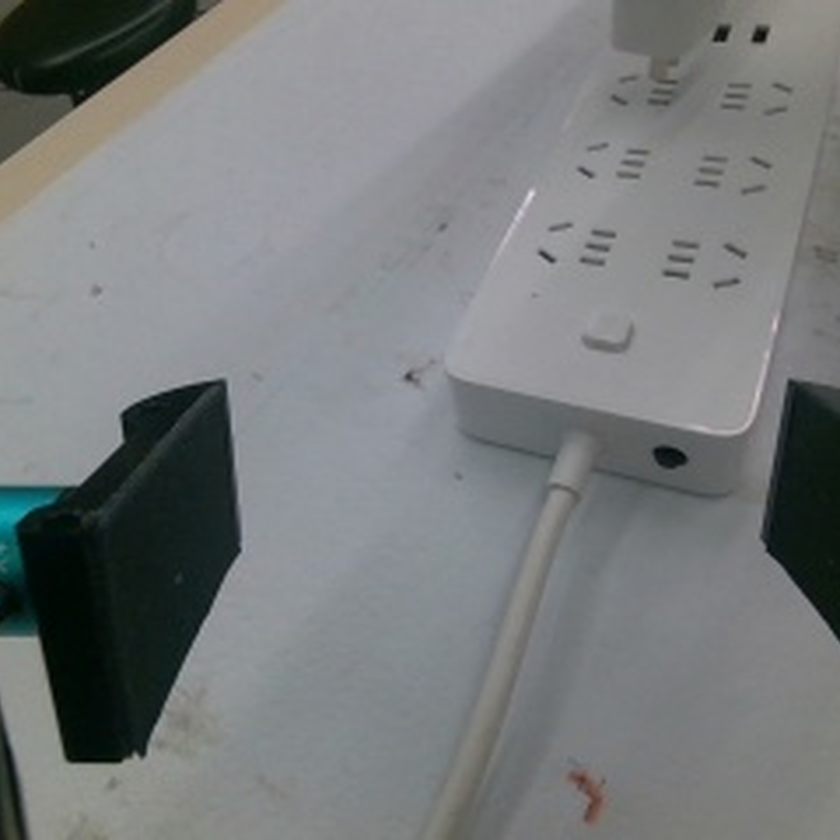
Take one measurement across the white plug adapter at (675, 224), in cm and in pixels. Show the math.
Physical span ≈ 8.5 cm
Edges: (532, 189), (794, 253)
Span in pixels = √((794 - 532)² + (253 - 189)²) = 270 px
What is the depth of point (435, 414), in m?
0.25
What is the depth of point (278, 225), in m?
0.32
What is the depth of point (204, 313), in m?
0.30
